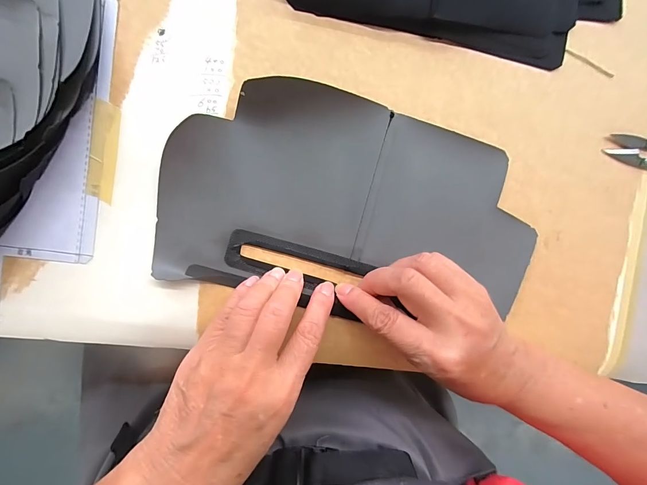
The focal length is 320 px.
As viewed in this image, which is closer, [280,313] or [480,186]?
[280,313]

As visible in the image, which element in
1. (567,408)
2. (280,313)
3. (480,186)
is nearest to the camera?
(280,313)

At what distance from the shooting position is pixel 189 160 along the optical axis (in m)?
0.229

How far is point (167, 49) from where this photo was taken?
231mm

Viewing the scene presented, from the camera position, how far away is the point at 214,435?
18.3 cm

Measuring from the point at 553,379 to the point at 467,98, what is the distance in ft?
0.720

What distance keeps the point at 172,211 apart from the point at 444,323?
200mm

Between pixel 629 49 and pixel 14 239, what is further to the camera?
pixel 629 49

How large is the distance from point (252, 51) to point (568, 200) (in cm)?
28.3

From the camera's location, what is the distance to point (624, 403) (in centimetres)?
22.3

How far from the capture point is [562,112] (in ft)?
0.898

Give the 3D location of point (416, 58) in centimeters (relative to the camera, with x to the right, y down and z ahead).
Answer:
(7.3, -14.4, 25.2)

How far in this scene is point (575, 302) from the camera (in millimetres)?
283

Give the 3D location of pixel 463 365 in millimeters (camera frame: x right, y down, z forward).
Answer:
(85, 74, 196)

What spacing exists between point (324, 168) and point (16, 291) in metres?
0.234

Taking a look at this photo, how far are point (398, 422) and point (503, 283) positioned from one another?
0.482 ft

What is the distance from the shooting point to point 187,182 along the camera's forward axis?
231mm

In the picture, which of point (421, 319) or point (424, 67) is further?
point (424, 67)

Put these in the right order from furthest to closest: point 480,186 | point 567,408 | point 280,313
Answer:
1. point 480,186
2. point 567,408
3. point 280,313

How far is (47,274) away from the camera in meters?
0.230

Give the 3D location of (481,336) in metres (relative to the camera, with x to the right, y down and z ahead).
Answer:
(0.098, 0.058, 0.201)

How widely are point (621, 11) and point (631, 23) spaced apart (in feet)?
0.044

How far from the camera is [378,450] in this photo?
9.81 inches
